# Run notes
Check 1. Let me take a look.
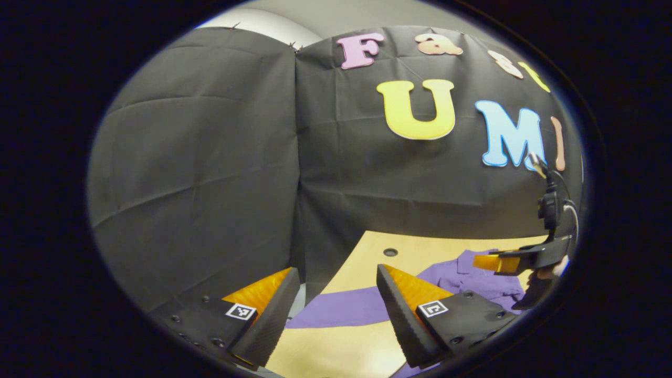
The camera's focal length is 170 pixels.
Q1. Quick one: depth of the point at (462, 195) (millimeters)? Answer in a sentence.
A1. The distance between the camera and the point at (462, 195) comes out to 562 mm.

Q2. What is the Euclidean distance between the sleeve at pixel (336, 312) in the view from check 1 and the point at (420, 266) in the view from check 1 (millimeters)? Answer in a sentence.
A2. As the crow flies, the sleeve at pixel (336, 312) in the view from check 1 to the point at (420, 266) in the view from check 1 is 322 mm.

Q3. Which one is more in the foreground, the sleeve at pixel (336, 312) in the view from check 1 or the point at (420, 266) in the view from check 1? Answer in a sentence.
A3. Of the two, the sleeve at pixel (336, 312) in the view from check 1 and the point at (420, 266) in the view from check 1, the one nearest the camera is the sleeve at pixel (336, 312) in the view from check 1.

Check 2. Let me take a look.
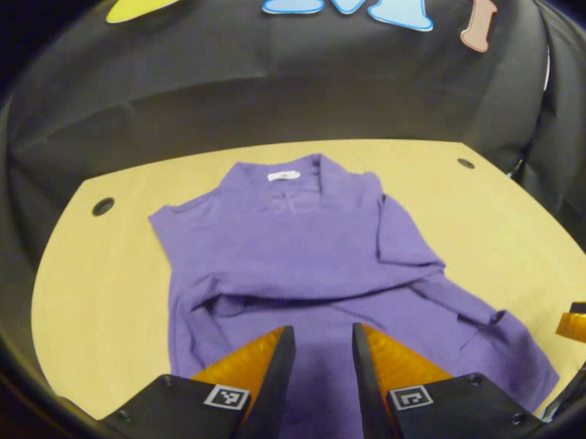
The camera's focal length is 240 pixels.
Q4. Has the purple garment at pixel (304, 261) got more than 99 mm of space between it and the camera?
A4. yes

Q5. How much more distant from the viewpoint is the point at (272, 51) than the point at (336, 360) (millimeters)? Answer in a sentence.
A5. Taking the point at (336, 360) as the reference, the point at (272, 51) is farther away by 196 mm.

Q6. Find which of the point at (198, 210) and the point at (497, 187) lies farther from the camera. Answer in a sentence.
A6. Depth comparison of the point at (198, 210) and the point at (497, 187): the farther is the point at (497, 187).

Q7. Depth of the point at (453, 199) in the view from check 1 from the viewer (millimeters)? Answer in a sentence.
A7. The point at (453, 199) in the view from check 1 is at a depth of 585 mm.

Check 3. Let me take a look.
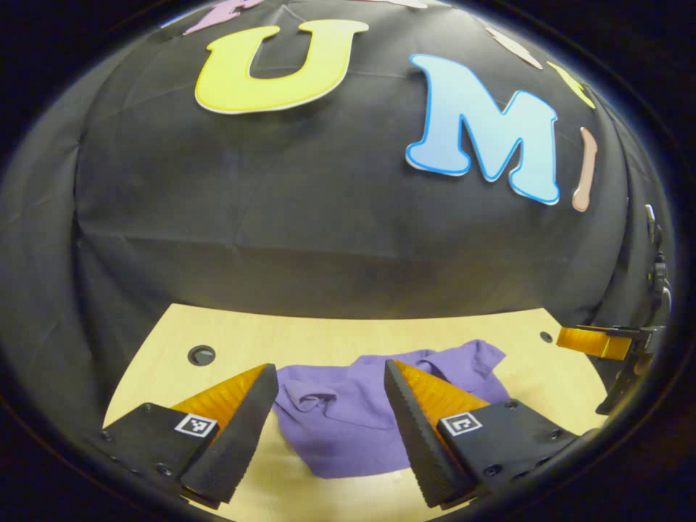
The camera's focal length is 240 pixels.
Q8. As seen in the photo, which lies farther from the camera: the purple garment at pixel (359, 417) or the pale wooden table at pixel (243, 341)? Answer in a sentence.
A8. Measured from the camera, the farther of the purple garment at pixel (359, 417) and the pale wooden table at pixel (243, 341) is the pale wooden table.

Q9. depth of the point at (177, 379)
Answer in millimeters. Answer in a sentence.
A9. From where the picture was taken, the point at (177, 379) is about 260 mm away.

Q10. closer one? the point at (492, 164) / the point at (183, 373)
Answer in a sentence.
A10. Of the two, the point at (492, 164) and the point at (183, 373), the one nearest the camera is the point at (183, 373).

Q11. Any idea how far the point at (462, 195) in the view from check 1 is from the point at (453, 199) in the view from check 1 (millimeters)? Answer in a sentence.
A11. distance from the point at (462, 195) in the view from check 1 to the point at (453, 199) in the view from check 1 is roughly 47 mm

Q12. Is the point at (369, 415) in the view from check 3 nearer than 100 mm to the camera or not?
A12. no

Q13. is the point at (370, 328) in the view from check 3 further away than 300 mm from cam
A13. yes

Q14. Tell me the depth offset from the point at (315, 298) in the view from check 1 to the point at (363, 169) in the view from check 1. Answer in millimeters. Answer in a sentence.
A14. Along the depth axis, the point at (363, 169) in the view from check 1 lies beyond the point at (315, 298) in the view from check 1 by 424 mm.

